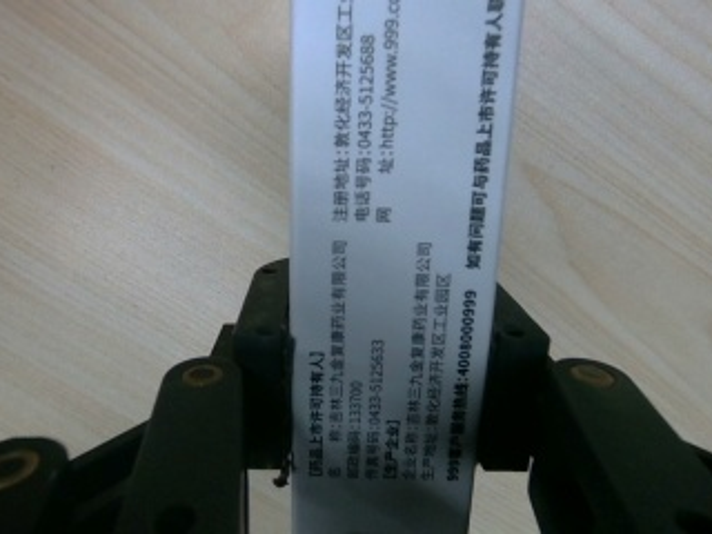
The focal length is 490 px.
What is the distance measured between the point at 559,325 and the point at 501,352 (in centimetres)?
11.1

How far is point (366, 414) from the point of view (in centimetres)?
6.1

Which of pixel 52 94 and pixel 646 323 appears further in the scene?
pixel 646 323

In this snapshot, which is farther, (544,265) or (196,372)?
(544,265)

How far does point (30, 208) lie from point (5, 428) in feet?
0.276

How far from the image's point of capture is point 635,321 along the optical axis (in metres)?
0.172

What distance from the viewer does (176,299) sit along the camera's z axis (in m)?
0.161

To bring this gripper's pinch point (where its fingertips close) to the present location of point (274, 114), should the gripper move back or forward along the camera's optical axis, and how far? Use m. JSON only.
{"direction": "forward", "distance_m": 0.036}

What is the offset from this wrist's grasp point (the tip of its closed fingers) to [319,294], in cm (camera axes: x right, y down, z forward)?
(-0.6, -0.3, -5.5)

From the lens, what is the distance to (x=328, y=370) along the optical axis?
6.0cm

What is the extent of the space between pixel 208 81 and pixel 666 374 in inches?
7.23

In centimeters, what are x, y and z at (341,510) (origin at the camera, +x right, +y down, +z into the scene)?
(-0.2, 3.3, 6.5)

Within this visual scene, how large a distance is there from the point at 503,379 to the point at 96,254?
13.8 cm

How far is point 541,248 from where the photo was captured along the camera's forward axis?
0.537 feet

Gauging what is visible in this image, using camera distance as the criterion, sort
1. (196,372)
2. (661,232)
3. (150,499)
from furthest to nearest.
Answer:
(661,232) > (196,372) > (150,499)

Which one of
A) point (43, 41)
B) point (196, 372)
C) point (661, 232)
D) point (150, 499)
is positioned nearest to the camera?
point (150, 499)

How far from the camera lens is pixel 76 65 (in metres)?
0.141

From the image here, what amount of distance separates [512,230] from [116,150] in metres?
0.130

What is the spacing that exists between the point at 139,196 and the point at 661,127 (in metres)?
0.166

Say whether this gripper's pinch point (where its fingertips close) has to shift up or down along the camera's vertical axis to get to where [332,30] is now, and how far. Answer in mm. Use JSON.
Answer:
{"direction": "up", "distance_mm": 31}

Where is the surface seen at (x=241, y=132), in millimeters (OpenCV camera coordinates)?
(-36, -42, 149)

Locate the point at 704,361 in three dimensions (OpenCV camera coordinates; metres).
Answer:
(0.122, 0.033, 0.177)

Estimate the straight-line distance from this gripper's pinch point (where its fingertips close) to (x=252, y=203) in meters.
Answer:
0.061

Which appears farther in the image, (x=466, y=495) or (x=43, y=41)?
(x=43, y=41)

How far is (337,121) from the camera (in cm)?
5.3

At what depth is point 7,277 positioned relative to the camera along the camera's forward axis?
15.5cm

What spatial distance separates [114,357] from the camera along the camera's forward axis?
0.164 meters
